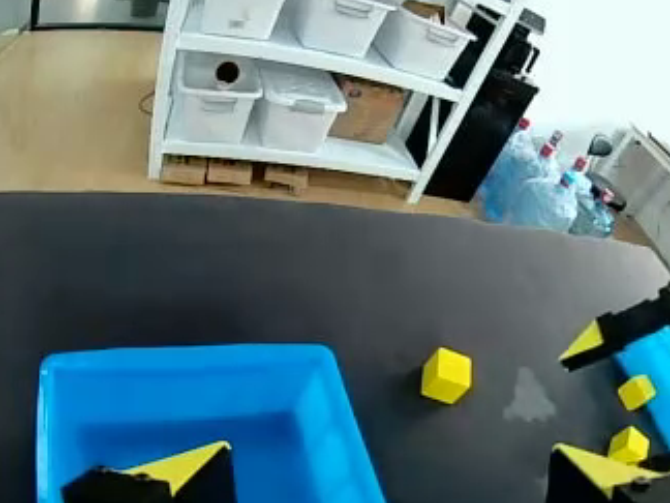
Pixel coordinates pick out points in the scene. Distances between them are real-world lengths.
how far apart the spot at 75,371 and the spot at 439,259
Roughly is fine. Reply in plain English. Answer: The Euclidean distance from the spot at 75,371 to the spot at 439,259 measures 376 mm.
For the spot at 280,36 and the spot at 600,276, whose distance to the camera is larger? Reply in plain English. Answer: Of the pair the spot at 280,36 and the spot at 600,276, the one farther out is the spot at 280,36.
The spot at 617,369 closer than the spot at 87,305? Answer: no
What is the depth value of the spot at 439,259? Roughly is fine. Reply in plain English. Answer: The spot at 439,259 lies at roughly 469 mm from the camera.
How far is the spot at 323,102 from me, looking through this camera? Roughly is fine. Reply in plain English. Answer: The distance between the camera and the spot at 323,102 comes out to 1484 mm.
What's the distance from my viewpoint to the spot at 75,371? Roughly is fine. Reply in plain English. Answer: Looking through the camera, the spot at 75,371 is about 199 mm away.
